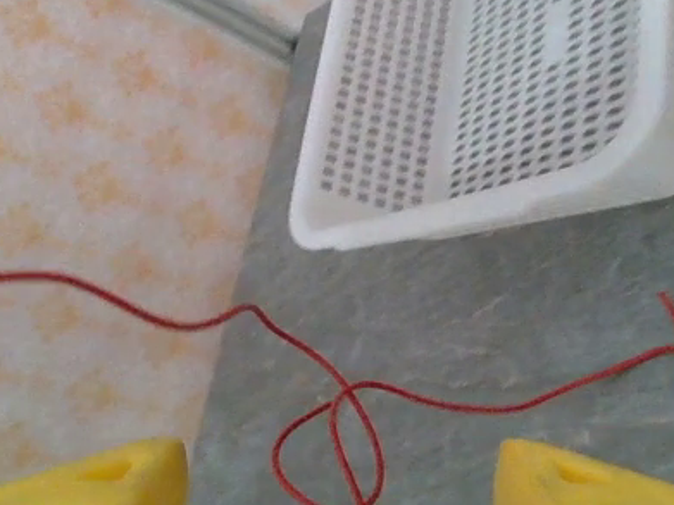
Input: I need the distance between the fingertips and the basket at 509,76.
A. 42.3 cm
B. 84.9 cm
Output: A.
